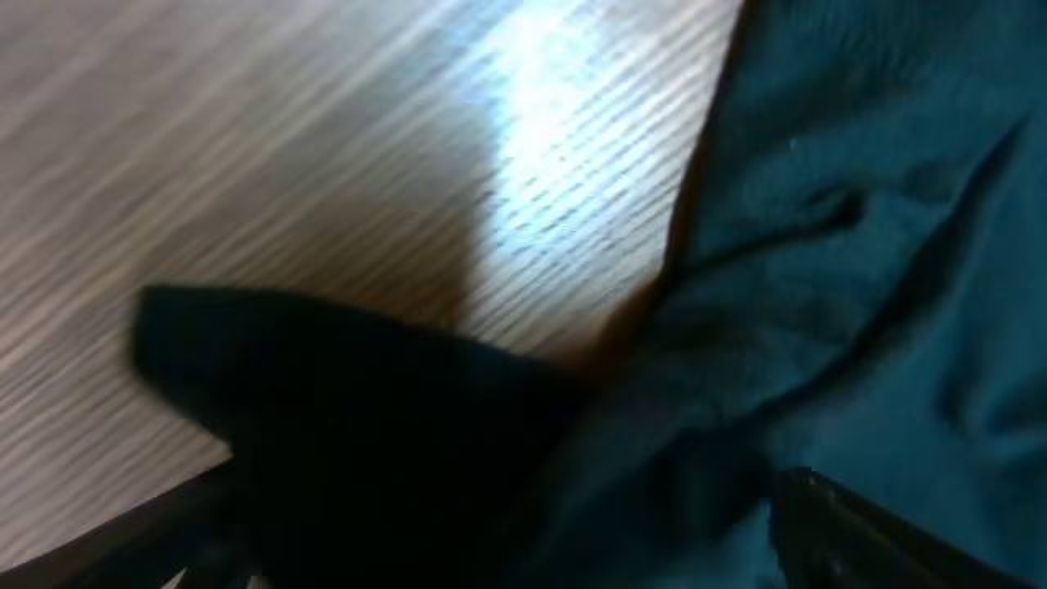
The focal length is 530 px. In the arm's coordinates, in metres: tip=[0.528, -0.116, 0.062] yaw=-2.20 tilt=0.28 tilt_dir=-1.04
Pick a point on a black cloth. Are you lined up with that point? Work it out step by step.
Black cloth: at (841, 350)
Where the gripper would land: (498, 370)
Error right in the picture ≈ 0.105 m
Error up in the picture ≈ 0.003 m
Picture right, in the arm's axes = (cos(yaw), sin(yaw)) = (cos(-2.20), sin(-2.20)) = (-0.589, -0.808)
Picture up, in the arm's axes = (-sin(yaw), cos(yaw)) = (0.808, -0.589)
Move = error right × picture right + error up × picture up = 0.105 × (-0.589, -0.808) + 0.003 × (0.808, -0.589) = (-0.059, -0.087) m
Target = tip + move = (0.528, -0.116) + (-0.059, -0.087) = (0.469, -0.203) m
Distance to move = √((-0.059)² + (-0.087)²) = 0.105 m
Lined up (within 0.02 m)? 0.105 ≥ 0.02, so no
